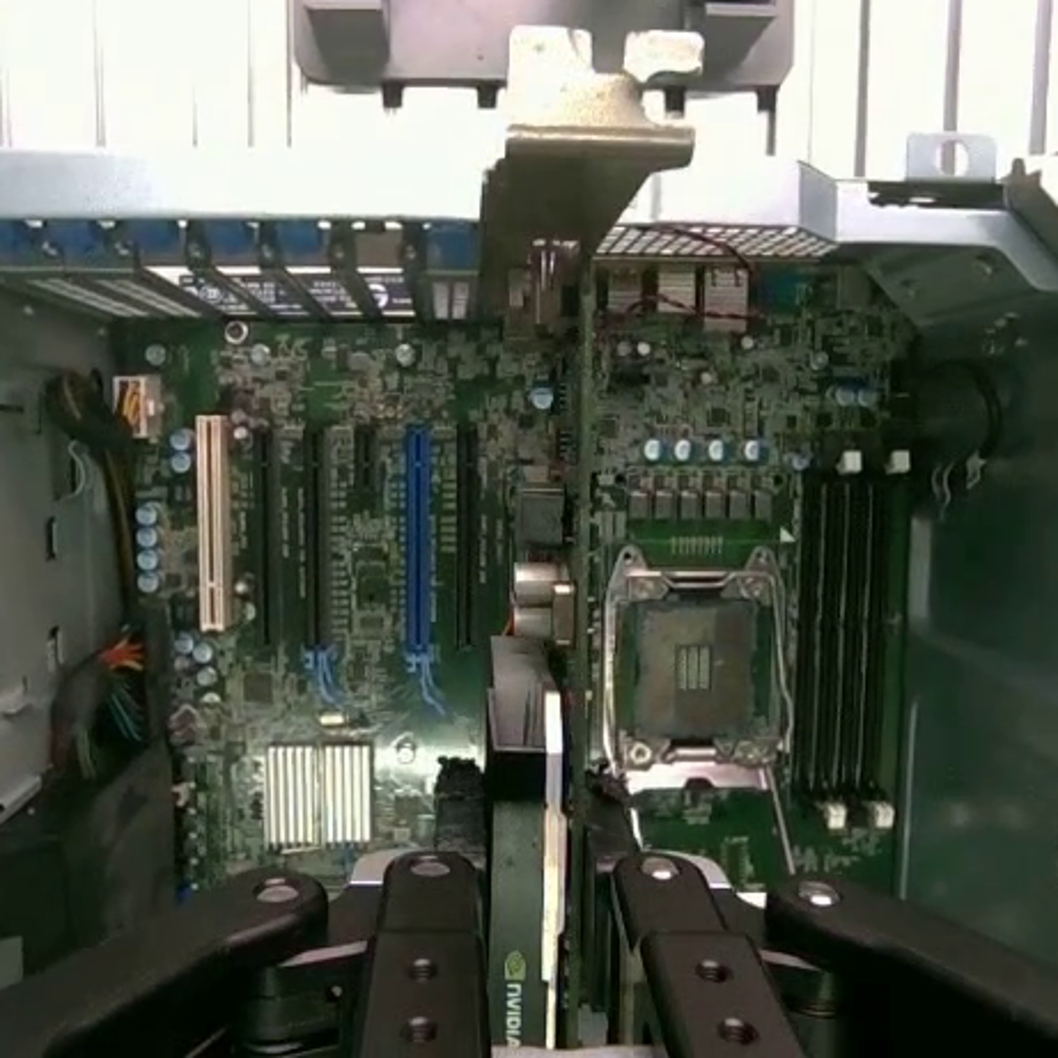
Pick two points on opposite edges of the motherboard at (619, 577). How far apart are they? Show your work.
Real size ≈ 31.7 cm
Opposite edges: (136, 577), (900, 577)
Apparent size = 900 - 136 = 764 px
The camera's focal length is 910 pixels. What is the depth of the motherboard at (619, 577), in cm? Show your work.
Distance from the camera = focal length · real size / apparent size = 910 · 31.7 / 764 = 37.8 cm
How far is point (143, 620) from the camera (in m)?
0.355
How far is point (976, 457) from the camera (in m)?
0.333
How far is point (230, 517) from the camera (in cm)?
36.8
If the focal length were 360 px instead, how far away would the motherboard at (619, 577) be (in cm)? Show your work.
Distance from the camera = focal length · real size / apparent size = 360 · 31.7 / 764 = 14.9 cm
